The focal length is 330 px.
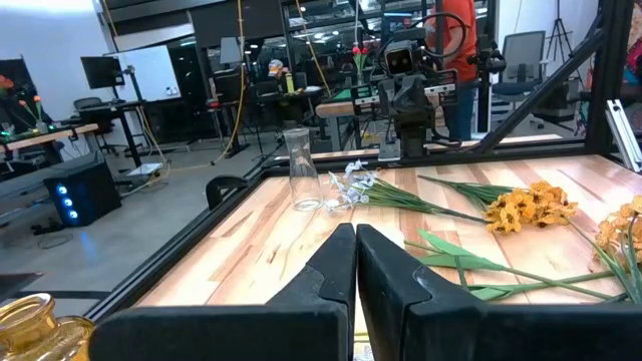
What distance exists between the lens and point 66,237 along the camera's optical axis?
9.930 feet

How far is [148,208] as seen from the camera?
3.49 m

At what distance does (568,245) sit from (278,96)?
4.27 meters

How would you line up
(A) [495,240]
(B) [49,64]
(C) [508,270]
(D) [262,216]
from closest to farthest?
(C) [508,270] → (A) [495,240] → (D) [262,216] → (B) [49,64]

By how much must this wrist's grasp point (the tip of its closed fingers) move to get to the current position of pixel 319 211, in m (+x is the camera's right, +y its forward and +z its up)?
(-0.019, 0.484, -0.031)

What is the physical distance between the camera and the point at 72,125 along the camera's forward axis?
3.45 m

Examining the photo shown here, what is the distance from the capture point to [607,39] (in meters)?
0.59

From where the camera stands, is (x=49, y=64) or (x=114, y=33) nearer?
(x=49, y=64)

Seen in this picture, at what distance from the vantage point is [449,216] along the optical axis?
0.51 meters

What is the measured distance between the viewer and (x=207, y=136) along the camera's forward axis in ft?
18.32

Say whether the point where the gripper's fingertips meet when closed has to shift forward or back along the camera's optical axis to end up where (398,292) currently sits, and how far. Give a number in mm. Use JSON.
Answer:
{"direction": "back", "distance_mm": 47}

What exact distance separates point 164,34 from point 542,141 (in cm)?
605.1

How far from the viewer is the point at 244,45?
15.851ft

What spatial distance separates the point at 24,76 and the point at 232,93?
8.781 ft

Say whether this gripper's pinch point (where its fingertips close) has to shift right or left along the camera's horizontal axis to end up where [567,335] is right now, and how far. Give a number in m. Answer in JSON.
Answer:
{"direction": "right", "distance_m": 0.017}

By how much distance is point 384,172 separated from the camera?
73.6cm

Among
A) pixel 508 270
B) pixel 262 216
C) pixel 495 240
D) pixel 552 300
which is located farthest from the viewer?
pixel 262 216

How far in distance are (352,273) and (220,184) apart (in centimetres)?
69.5

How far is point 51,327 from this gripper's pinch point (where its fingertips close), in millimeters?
223

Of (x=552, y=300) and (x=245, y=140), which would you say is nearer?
(x=552, y=300)

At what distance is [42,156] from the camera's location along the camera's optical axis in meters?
3.53

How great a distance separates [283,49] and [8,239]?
3.84 m

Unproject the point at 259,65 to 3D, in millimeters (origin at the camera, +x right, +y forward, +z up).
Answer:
(-940, 4694, 1711)

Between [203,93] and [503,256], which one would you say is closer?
[503,256]

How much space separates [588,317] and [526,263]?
0.41 meters

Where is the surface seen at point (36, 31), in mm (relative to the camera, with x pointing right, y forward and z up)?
(-3956, 4430, 2094)

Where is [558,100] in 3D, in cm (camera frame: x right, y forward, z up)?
(259.3, 356.3, 92.0)
